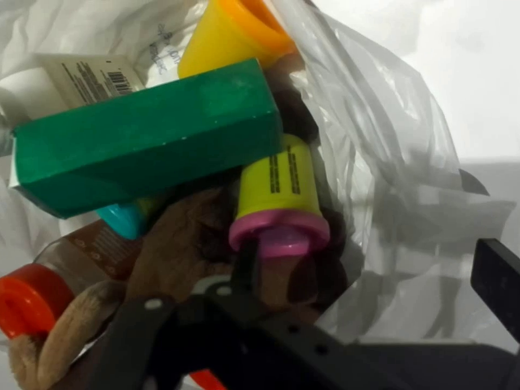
What is the distance between the camera and the green block? Reply in plain English.
Answer: About 169 millimetres from the camera.
What is the distance between the camera and the red-capped bottle at pixel (30,300)? Reply in plain English.
Answer: About 192 millimetres from the camera.
What is the distance between the camera and the yellow-orange pot? Reply in plain English.
Answer: About 182 millimetres from the camera.
What is the distance between the camera and the white-capped bottle at pixel (69,80)? Reply in plain English.
Answer: About 202 millimetres from the camera.
open gripper how much for the green block? Reply in plain English.
Answer: It's about 47 millimetres across.
Length of the green block (longest side)? Reply in plain English.
Answer: Around 114 millimetres long.
